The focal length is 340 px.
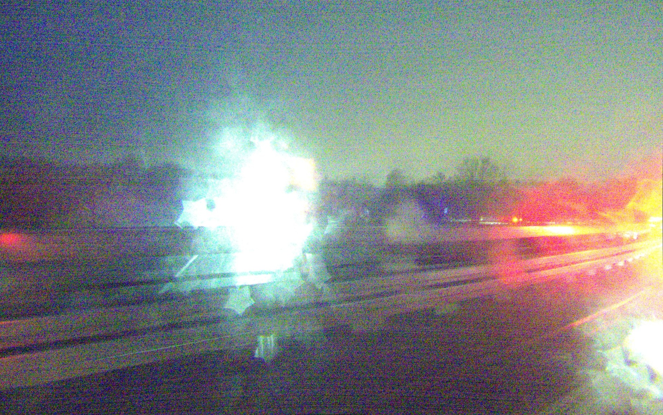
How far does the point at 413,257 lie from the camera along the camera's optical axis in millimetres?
3771

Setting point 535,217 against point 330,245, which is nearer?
point 330,245

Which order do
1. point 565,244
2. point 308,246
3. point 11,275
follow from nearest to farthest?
point 11,275
point 308,246
point 565,244

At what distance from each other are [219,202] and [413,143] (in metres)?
65.5

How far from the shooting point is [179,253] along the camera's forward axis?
250cm

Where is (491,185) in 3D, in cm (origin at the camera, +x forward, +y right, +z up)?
(4184, 1939, 295)

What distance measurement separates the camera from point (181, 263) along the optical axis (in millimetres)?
2498

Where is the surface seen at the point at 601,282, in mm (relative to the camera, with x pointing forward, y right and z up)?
(7441, 5840, -1517)

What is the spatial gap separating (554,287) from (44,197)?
1592 inches

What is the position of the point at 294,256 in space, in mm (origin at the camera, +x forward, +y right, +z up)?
(3002, -346, -392)

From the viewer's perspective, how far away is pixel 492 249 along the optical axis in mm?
4738

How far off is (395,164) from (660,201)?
186 feet

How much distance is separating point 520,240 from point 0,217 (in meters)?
39.3

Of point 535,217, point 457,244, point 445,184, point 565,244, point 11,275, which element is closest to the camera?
point 11,275

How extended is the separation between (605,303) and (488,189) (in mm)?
38374

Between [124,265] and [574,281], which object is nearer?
[124,265]

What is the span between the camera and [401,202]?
350 centimetres

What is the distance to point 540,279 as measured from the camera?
499 cm

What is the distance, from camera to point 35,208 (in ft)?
94.9

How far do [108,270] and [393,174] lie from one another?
2561 millimetres

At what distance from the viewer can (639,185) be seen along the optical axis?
49.9 metres

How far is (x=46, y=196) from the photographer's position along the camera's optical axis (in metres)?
29.6

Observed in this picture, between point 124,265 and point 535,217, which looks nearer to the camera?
point 124,265
